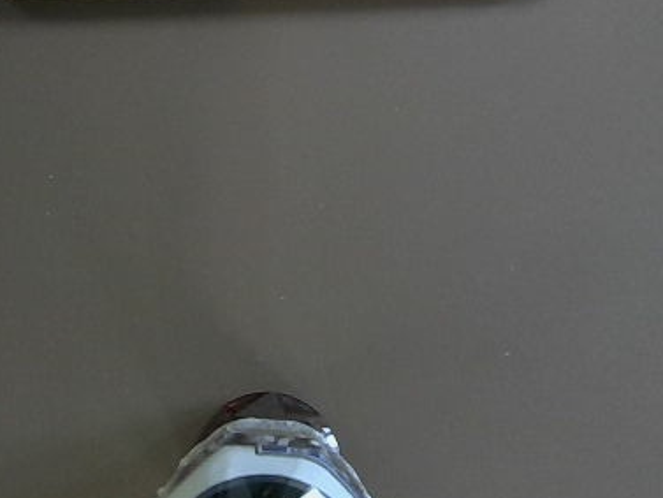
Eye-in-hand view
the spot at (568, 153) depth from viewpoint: 393 mm
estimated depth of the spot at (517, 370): 381 mm
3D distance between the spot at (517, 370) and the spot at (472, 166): 95 mm
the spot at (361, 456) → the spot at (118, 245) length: 146 mm
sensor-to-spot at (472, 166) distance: 389 mm
